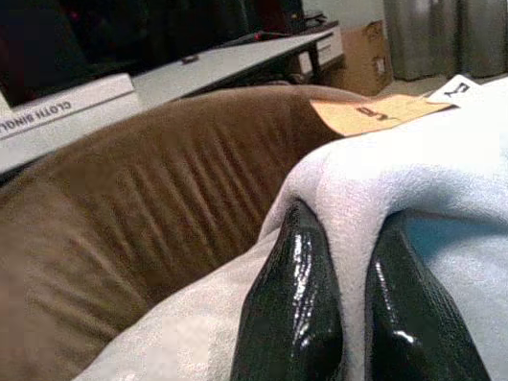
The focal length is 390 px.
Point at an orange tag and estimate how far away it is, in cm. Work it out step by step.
Pixel: (348, 118)
Endpoints: (321, 118), (435, 111)
Size in the image = √((435 - 321)² + (118 - 111)²) = 114 px
Actual size ≈ 4.7 cm
Distance = focal length × actual size / size in the image = 390 × 4.7 / 114 = 16.1 cm
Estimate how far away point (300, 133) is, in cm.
76.5
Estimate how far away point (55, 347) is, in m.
0.559
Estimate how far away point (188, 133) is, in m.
0.761
